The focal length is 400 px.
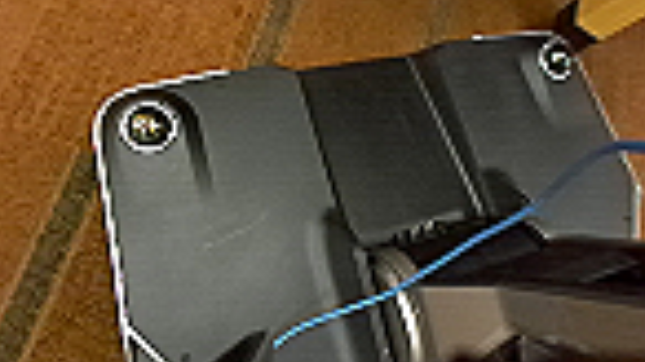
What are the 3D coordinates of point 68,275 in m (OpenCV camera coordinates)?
(-0.393, 0.147, 0.630)

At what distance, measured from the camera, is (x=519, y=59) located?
0.555m

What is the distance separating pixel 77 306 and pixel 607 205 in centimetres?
77.9

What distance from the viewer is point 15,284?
61.4 cm

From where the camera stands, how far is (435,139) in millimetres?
522

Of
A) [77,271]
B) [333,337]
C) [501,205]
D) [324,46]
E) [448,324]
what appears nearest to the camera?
[448,324]

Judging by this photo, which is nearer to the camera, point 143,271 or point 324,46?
point 143,271

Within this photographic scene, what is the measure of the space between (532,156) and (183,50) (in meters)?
0.607

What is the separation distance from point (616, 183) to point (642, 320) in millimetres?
456

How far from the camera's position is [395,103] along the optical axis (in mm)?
533

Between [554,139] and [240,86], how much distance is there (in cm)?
41.5

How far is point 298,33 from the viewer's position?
796 mm

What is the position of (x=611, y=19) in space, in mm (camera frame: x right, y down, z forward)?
(630, -352, 853)

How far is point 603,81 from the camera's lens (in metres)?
0.964

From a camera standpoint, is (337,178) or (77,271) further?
(77,271)

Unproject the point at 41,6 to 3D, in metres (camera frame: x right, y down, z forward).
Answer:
(-0.480, -0.300, 0.692)

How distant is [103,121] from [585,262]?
0.449 m

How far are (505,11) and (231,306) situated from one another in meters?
0.915

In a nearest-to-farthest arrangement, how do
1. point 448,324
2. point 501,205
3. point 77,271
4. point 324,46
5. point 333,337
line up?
point 448,324 < point 333,337 < point 501,205 < point 77,271 < point 324,46

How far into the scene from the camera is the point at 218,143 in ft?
1.439

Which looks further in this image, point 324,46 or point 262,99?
point 324,46

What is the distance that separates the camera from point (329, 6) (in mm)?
823

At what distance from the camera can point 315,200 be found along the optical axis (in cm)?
43.5
